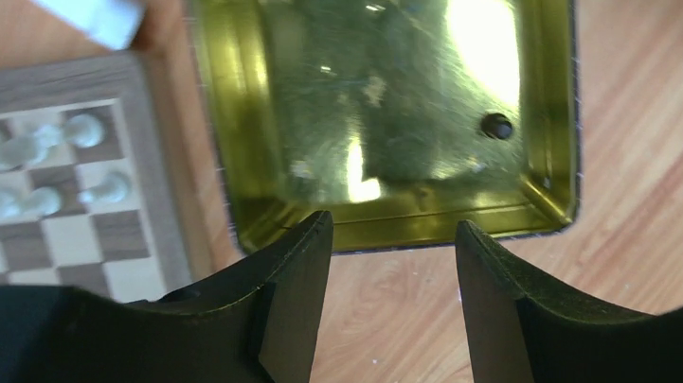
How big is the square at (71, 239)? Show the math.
Physical size ≈ 3.0 cm
Endpoints: (68, 216), (75, 264)
Apparent size = √((75 − 68)² + (264 − 216)²) = 49 px
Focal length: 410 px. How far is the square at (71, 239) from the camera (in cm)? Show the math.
Depth = focal length × physical size ÷ apparent size = 410 × 3.0 ÷ 49 = 25.1 cm
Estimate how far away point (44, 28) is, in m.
0.238
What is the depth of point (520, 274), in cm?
8.9
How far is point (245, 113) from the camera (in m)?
0.226
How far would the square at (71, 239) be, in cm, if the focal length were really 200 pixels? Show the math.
Depth = focal length × physical size ÷ apparent size = 200 × 3.0 ÷ 49 = 12.2 cm
